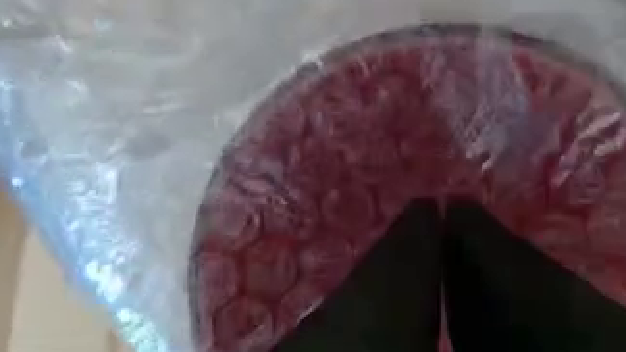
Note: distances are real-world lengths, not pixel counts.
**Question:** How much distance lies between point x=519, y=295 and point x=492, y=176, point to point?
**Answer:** 4.4 centimeters

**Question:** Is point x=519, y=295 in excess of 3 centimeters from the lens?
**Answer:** yes

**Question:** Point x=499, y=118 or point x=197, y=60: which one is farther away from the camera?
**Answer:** point x=197, y=60

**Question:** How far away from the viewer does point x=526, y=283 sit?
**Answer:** 7.1 centimeters

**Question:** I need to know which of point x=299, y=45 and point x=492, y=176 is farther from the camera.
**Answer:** point x=299, y=45

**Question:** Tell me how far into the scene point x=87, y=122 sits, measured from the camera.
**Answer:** 23.1 centimeters

